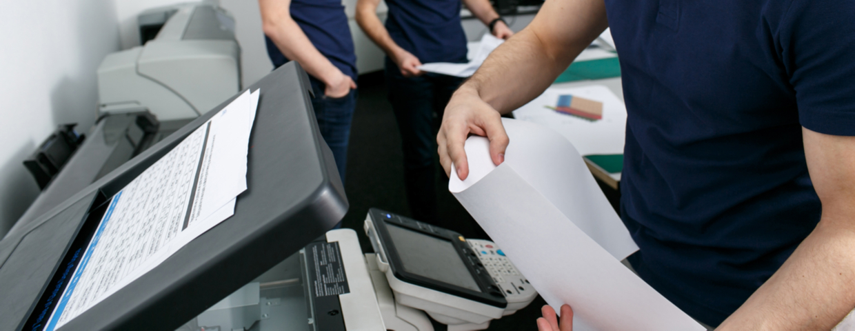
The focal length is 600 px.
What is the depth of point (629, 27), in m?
1.129
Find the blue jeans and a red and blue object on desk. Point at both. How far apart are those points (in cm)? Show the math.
Blue jeans: at (419, 132), depth ≈ 226.2 cm
Red and blue object on desk: at (579, 107), depth ≈ 207.4 cm
Difference in the image plane ≈ 56.5 cm
Depth difference = 226.2 − 207.4 = 18.8 cm
Straight-line distance = √(difference in the image plane² + depth difference²) = √(56.5² + 18.8²) = 59.5 cm
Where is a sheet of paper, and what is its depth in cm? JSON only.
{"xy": [579, 127], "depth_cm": 194.8}
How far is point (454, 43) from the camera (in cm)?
221.8
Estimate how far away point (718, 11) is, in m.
0.967
